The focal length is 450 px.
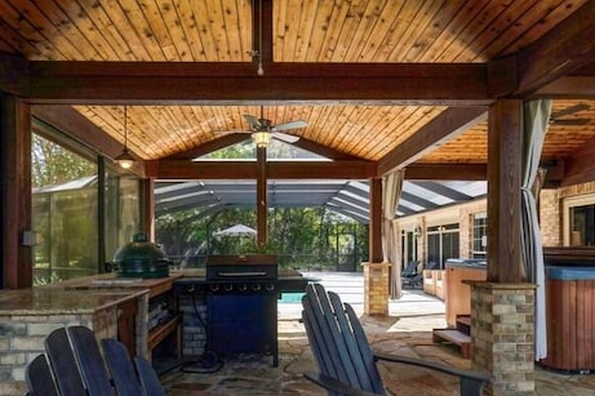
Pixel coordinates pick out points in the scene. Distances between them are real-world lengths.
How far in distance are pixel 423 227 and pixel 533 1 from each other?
1080cm

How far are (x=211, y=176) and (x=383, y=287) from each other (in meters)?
3.49

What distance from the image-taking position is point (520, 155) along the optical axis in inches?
154

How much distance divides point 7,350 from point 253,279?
92.1 inches

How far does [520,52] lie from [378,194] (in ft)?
15.0

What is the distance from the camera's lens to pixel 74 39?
3.46 m

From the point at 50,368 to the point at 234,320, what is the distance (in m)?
3.42

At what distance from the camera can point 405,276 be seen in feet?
42.0

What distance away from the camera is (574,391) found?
12.8 feet

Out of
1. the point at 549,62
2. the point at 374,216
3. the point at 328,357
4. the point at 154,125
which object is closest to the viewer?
the point at 328,357

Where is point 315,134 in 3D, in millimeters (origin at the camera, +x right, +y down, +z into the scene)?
(286, -1026, 7453)

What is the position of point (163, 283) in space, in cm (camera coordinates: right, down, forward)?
(-118, 75, 393)

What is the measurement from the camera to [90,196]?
5453mm

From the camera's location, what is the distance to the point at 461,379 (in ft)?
6.91

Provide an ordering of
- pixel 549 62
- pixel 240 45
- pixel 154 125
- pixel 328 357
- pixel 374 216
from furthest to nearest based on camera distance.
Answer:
pixel 374 216 → pixel 154 125 → pixel 240 45 → pixel 549 62 → pixel 328 357

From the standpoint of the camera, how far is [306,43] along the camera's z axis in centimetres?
414

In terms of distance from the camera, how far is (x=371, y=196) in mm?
8173

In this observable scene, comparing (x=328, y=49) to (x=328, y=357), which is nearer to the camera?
(x=328, y=357)

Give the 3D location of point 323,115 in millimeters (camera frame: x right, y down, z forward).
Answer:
(350, -1140, 6348)

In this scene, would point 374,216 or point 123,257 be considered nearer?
point 123,257

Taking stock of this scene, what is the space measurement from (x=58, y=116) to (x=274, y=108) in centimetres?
292

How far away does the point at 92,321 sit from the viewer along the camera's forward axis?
96.7 inches

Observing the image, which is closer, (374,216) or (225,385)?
(225,385)
